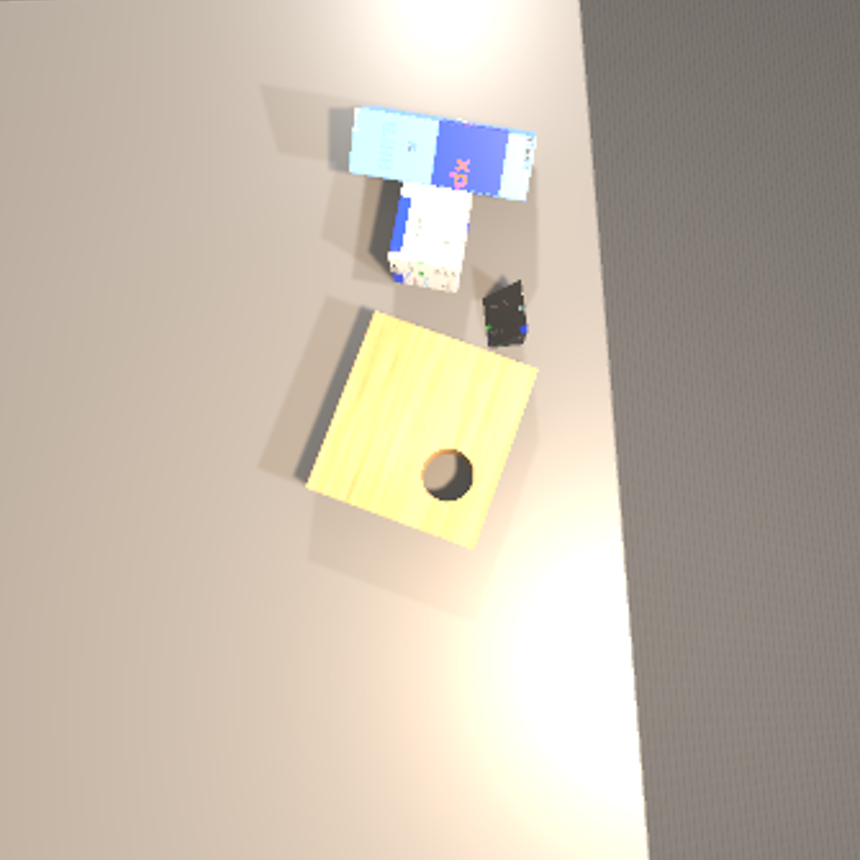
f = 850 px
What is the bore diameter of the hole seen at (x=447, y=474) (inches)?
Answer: 1.6 in
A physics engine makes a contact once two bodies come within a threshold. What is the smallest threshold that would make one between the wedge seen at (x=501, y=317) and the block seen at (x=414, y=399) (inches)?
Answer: 0.5 in
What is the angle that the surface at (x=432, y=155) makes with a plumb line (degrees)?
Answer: 60 degrees
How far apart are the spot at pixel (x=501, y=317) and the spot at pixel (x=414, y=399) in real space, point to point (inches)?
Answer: 4.0 in
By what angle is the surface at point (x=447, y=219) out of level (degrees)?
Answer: 0 degrees
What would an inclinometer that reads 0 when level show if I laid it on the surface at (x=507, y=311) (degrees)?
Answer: 57 degrees
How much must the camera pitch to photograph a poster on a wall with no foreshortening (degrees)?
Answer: 83 degrees
